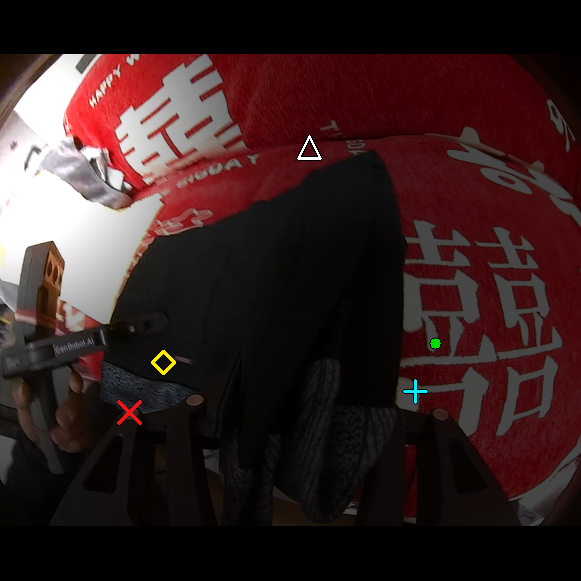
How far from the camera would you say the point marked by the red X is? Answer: Maybe 62 millimeters.
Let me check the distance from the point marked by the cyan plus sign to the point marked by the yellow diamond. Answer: That's roughly 199 millimeters.
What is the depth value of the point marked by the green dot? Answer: The point marked by the green dot sits about 146 millimeters away.
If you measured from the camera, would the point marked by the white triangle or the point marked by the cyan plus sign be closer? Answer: The point marked by the cyan plus sign is in front.
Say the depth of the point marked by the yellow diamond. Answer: About 158 millimeters.
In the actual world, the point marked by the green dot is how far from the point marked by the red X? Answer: Straight line: 197 millimeters.
